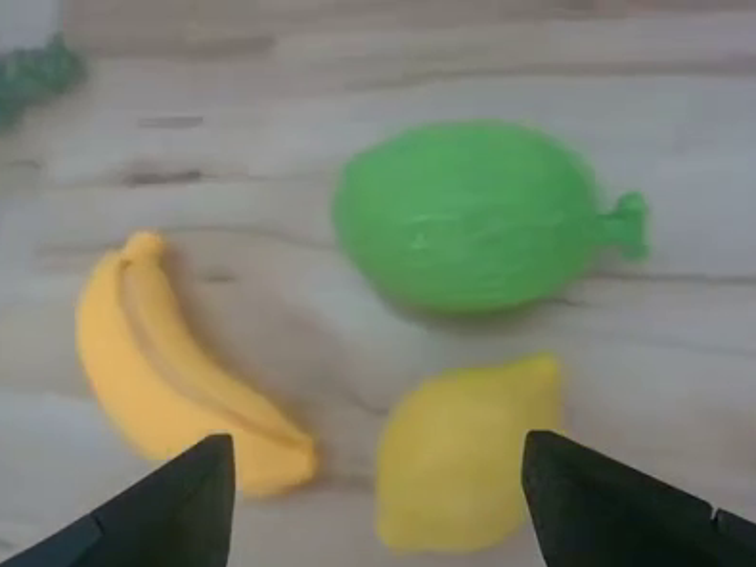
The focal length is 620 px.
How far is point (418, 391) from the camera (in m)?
0.158
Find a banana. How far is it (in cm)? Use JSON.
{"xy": [186, 374], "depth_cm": 17.8}
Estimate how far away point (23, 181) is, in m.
0.234
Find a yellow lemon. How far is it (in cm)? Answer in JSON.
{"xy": [462, 454], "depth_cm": 14.7}
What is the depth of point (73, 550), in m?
0.065
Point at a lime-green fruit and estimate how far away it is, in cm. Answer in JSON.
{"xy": [485, 217], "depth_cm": 14.7}
